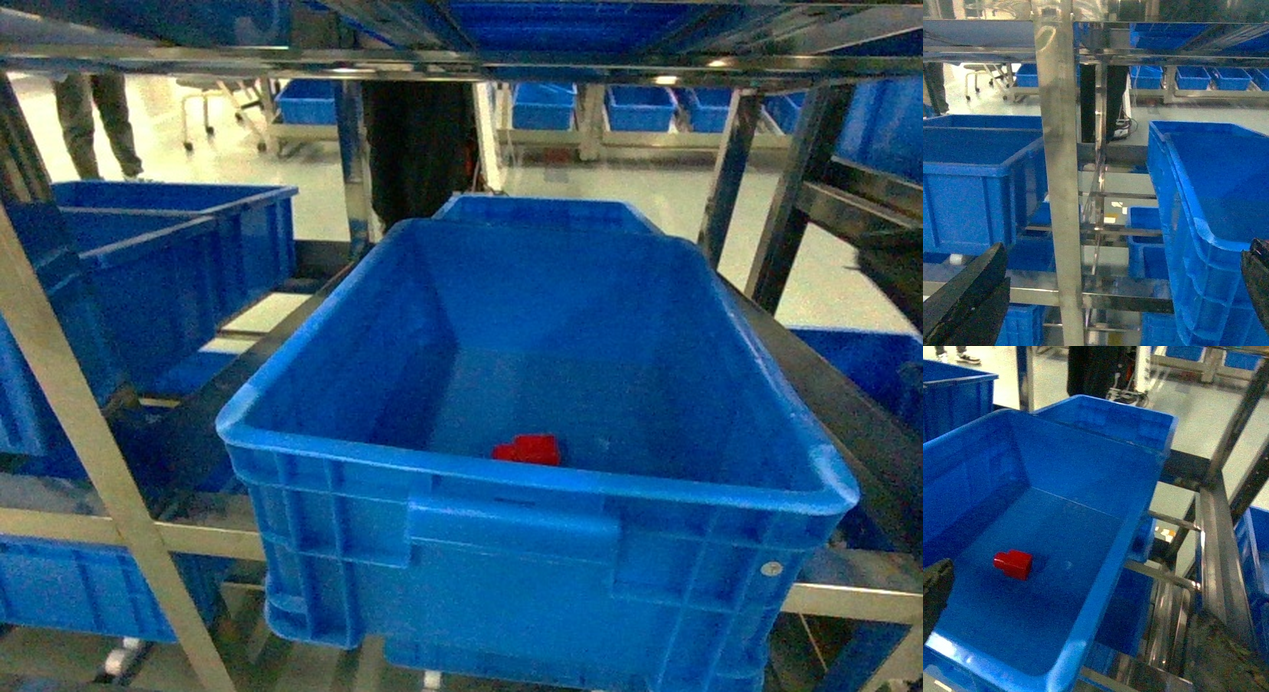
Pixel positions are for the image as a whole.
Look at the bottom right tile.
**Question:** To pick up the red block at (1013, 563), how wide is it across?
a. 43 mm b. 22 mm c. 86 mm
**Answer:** a

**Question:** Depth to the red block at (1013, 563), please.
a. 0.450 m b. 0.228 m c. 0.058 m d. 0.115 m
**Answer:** a

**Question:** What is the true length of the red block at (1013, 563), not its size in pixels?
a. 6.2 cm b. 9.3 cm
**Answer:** a

